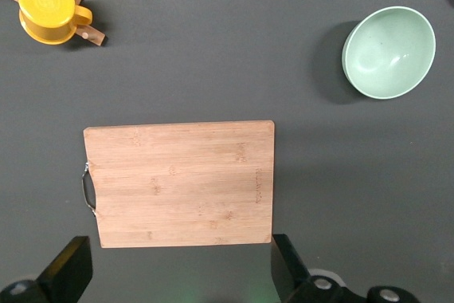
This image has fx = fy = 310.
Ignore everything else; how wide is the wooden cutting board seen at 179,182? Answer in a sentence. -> I'd put it at 327 millimeters.
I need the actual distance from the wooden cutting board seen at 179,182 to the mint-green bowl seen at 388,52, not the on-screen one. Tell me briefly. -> Around 415 millimeters, point to point.
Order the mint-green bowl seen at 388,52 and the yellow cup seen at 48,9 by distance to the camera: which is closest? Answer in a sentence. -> Pretty sure it's the yellow cup.
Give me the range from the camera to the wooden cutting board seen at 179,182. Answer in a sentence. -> It's 561 millimeters away.
